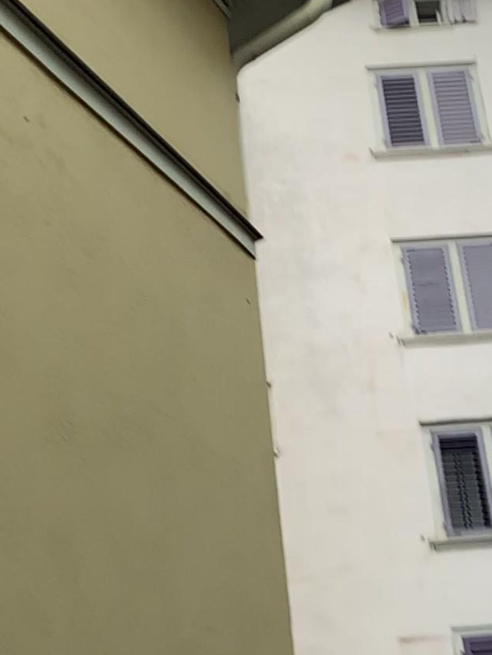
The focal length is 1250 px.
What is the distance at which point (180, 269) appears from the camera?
492 centimetres

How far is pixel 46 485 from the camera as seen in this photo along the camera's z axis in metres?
3.62

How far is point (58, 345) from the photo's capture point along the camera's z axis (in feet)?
12.8

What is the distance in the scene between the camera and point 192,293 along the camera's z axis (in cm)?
494

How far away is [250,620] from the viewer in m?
4.52

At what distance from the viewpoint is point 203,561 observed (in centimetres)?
434

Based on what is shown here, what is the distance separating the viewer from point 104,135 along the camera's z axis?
4.63 metres
